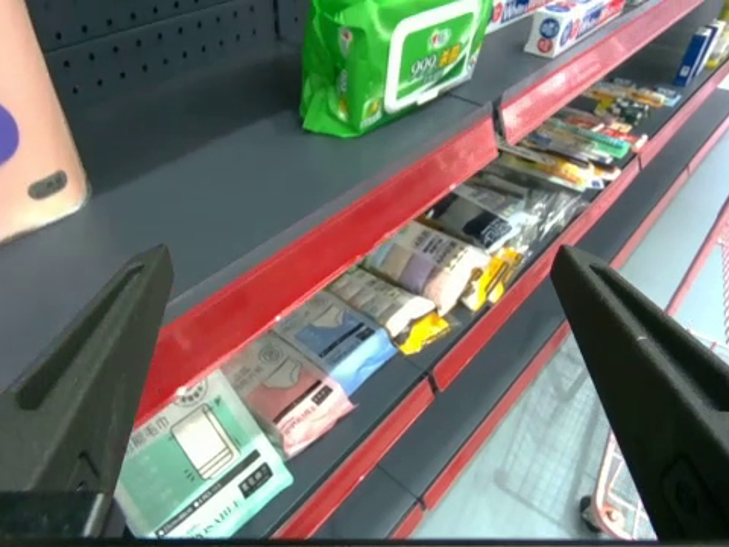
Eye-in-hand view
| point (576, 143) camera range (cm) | 124 |
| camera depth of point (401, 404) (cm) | 73 |
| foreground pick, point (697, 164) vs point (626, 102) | point (626, 102) |
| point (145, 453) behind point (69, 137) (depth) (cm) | 21 |
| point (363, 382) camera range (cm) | 73 |
